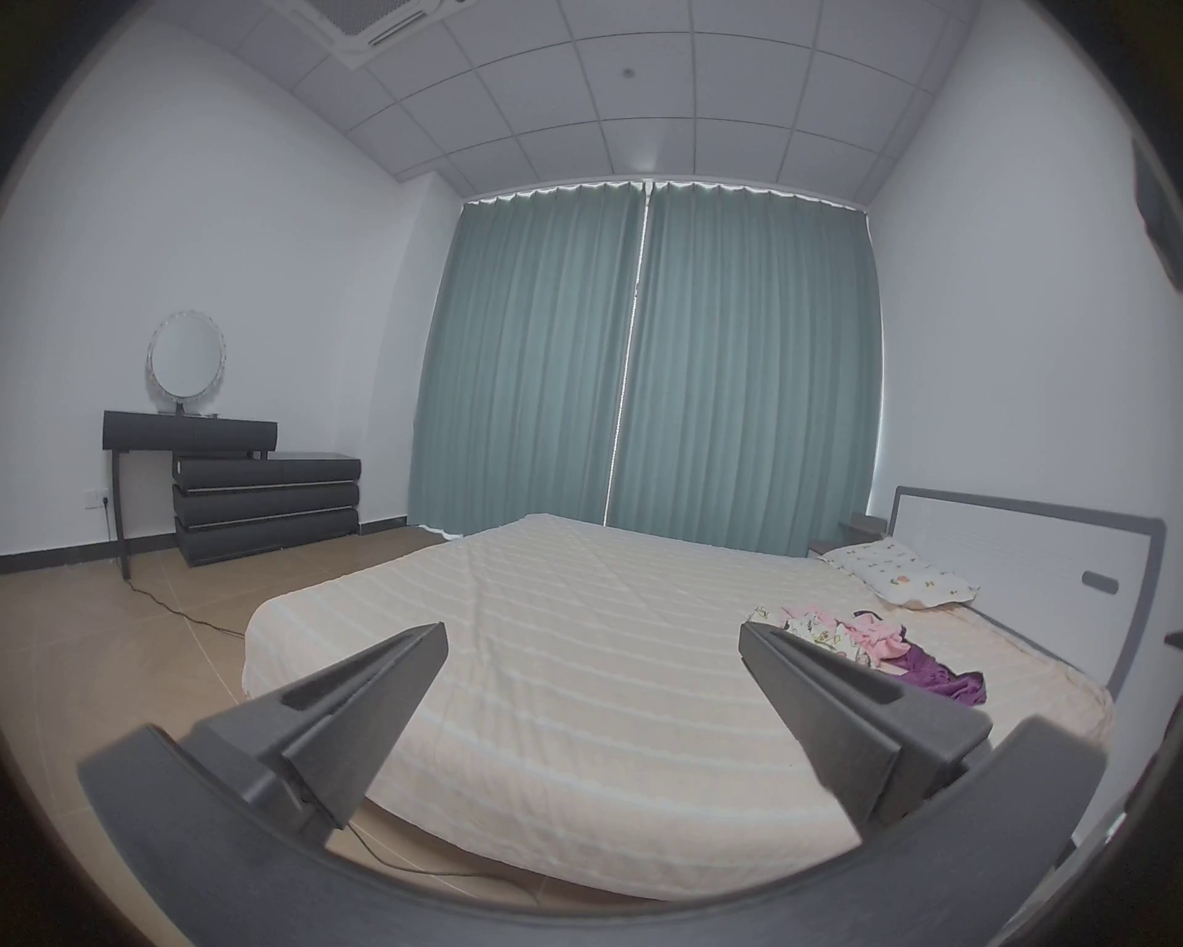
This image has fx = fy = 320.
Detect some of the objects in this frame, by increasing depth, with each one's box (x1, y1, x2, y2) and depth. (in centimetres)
nightstand: [807, 513, 887, 559]; 153.7 cm
green curtain: [608, 185, 881, 555]; 181.0 cm
green curtain: [409, 184, 644, 534]; 214.6 cm

